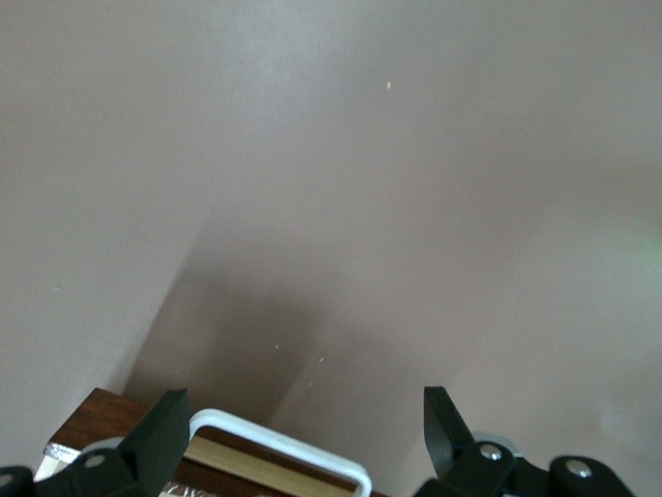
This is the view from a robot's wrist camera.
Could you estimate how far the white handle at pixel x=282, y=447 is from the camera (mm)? Maybe 317 mm.
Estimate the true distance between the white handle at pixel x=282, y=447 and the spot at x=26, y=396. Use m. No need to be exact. It's about 0.30 m.
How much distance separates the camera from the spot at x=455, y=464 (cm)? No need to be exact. It's roughly 11 cm from the lens.
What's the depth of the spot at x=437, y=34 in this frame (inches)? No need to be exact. Estimated at 17 in.
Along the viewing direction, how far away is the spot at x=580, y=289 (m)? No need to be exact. Somewhere near 0.51 m.
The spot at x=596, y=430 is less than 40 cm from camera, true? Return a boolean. false
